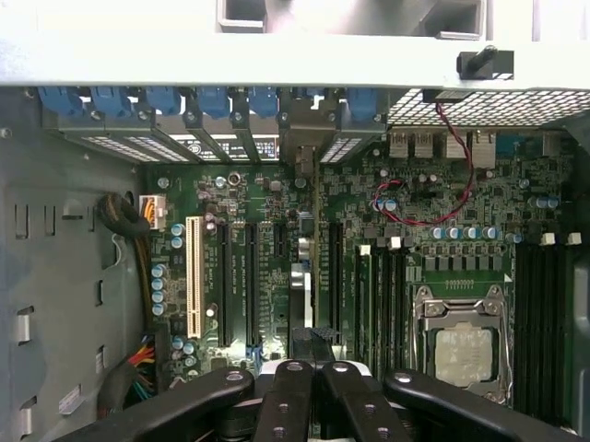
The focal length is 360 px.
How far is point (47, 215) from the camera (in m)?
0.161
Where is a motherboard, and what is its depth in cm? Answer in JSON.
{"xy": [410, 290], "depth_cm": 27.2}
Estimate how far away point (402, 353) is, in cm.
27.2
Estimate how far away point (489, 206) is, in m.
0.274
